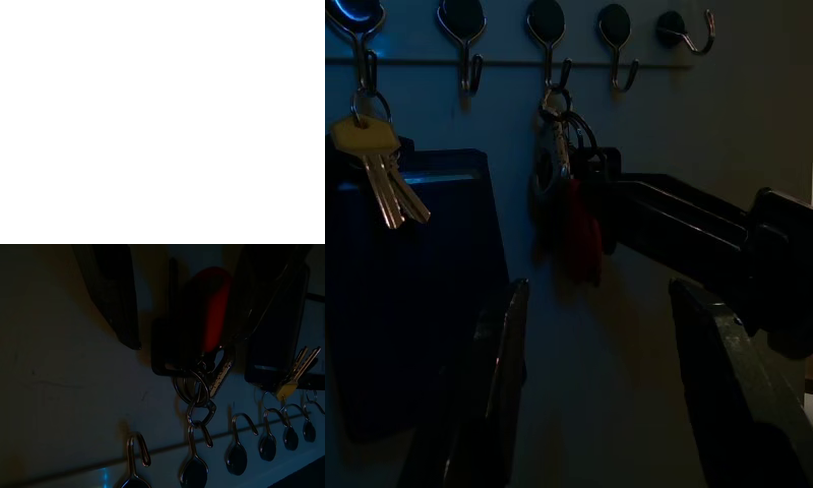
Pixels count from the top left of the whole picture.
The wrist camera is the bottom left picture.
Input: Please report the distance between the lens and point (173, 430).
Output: I'd say 12.8 centimeters.
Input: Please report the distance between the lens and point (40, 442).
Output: I'd say 9.2 centimeters.
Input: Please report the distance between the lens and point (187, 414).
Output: I'd say 12.9 centimeters.
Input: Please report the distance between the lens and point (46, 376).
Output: I'd say 9.4 centimeters.
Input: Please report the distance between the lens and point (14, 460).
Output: I'd say 8.6 centimeters.
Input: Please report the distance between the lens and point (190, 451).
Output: I'd say 13.4 centimeters.
